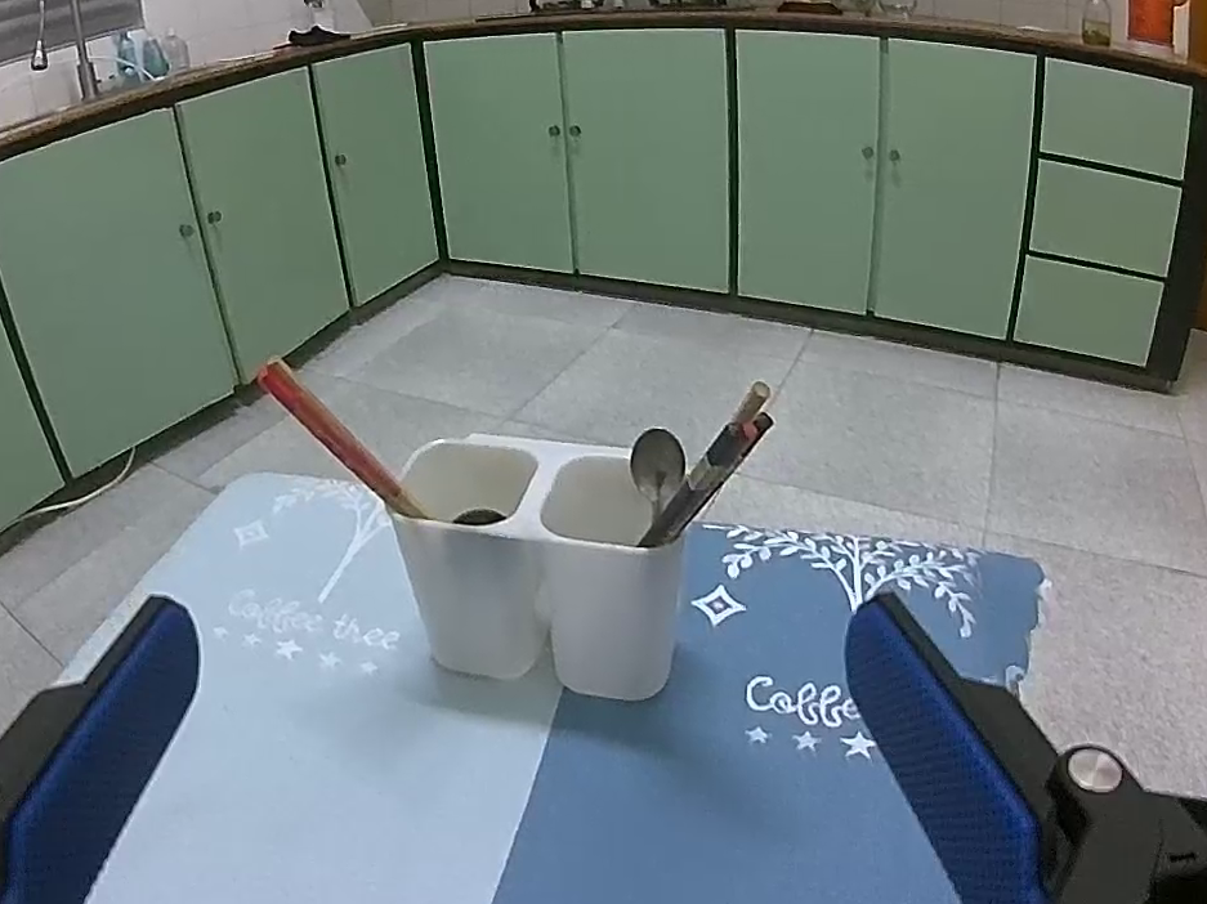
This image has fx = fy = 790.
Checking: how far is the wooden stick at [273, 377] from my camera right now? approx. 13.6 inches
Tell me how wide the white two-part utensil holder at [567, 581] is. approx. 5.6 inches
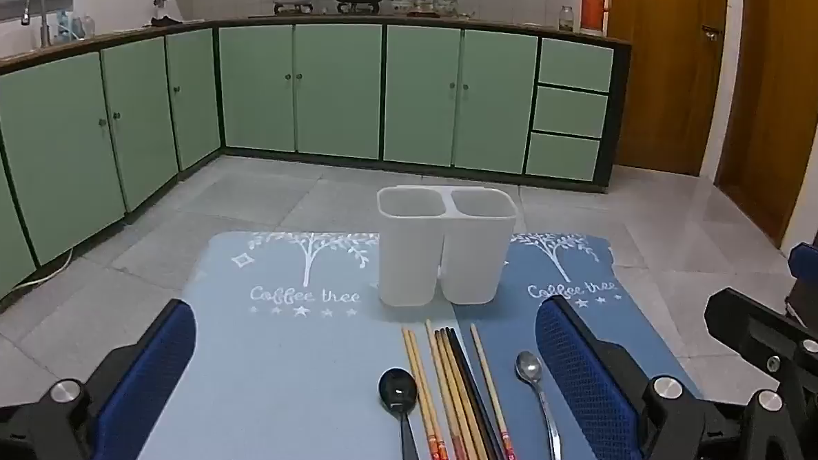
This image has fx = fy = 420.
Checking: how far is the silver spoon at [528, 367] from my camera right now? approx. 14.7 inches
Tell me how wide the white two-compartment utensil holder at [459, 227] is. approx. 5.6 inches
